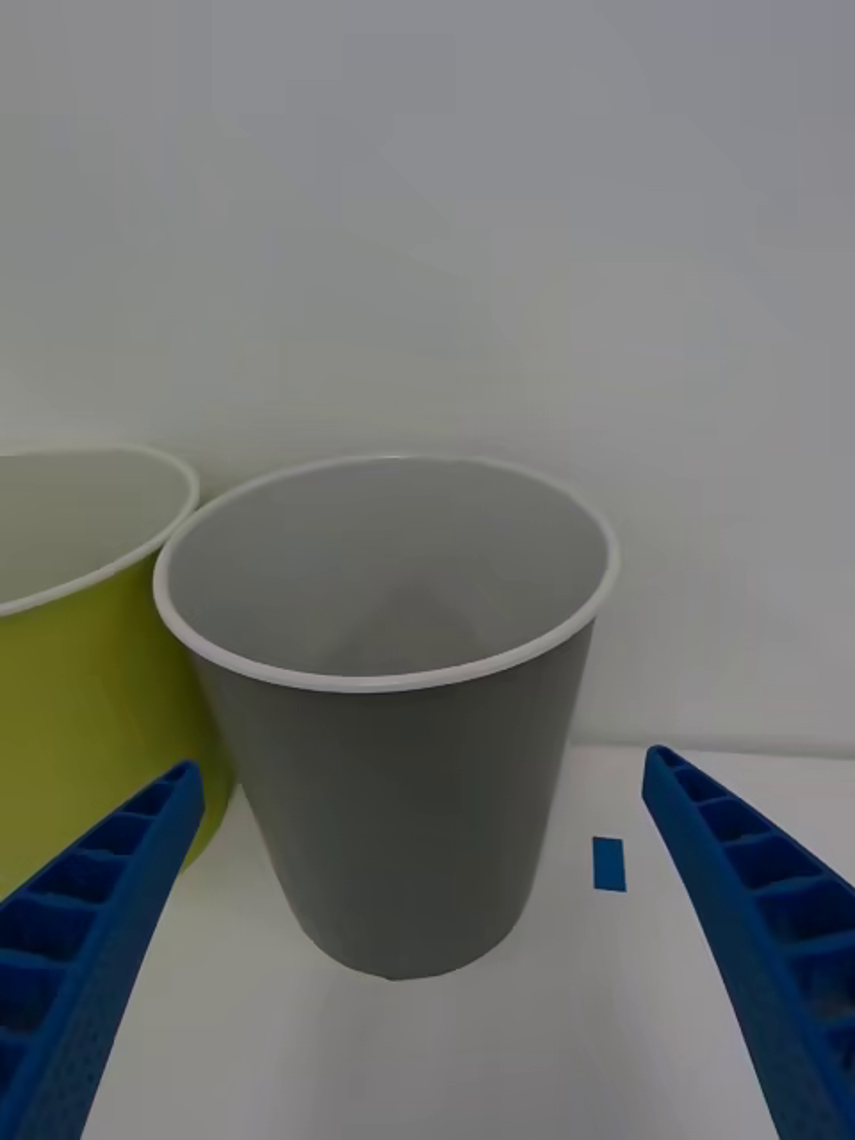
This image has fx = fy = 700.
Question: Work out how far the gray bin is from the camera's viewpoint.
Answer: 27.5 cm

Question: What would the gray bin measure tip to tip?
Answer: 26.2 cm

